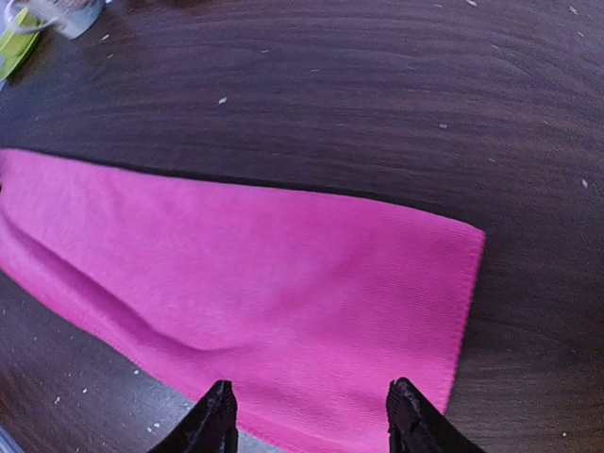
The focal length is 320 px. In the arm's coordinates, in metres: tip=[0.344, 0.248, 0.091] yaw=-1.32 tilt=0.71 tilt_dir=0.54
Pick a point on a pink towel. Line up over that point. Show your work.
Pink towel: pixel (307, 297)
Where the gripper would land: (344, 360)
Offset right in the image ~ -0.021 m
Offset up in the image ~ 0.035 m
Image right, in the arm's axes = (cos(yaw), sin(yaw)) = (cos(-1.32), sin(-1.32)) = (0.248, -0.969)
Image up, in the arm's axes = (-sin(yaw), cos(yaw)) = (0.969, 0.248)
Move = offset right * image right + offset up * image up = -0.021 * (0.248, -0.969) + 0.035 * (0.969, 0.248) = (0.029, 0.029) m
Target = tip + move = (0.344, 0.248) + (0.029, 0.029) = (0.373, 0.277) m
Distance to move = sqrt(0.029**2 + 0.029**2) = 0.041 m
Lined up before moving (within 0.02 m)? 0.041 >= 0.02, so no
